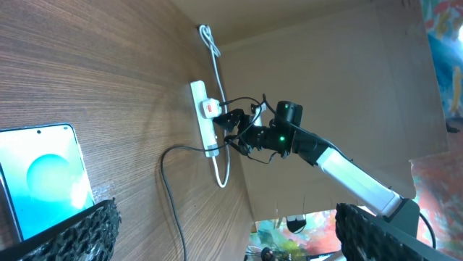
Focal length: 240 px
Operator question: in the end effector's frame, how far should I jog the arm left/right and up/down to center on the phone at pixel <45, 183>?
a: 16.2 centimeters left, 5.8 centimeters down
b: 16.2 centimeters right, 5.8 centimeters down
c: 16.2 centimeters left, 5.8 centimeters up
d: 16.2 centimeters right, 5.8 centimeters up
a: 16.2 centimeters left, 5.8 centimeters down

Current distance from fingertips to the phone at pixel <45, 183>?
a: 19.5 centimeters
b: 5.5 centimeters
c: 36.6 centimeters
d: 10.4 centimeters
a: 19.5 centimeters

